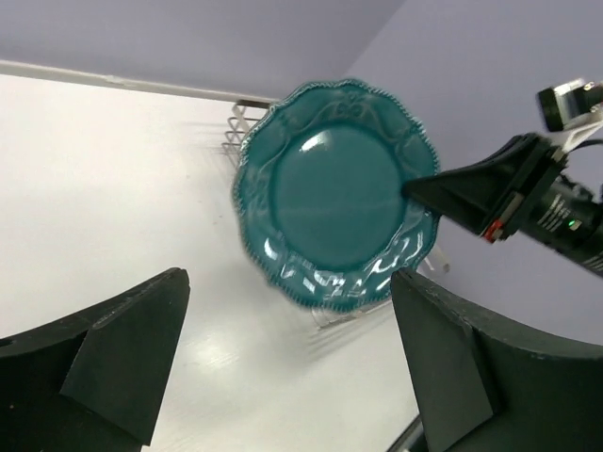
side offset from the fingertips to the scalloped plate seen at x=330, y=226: right 1.2 in
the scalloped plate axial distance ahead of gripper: 5.4 in
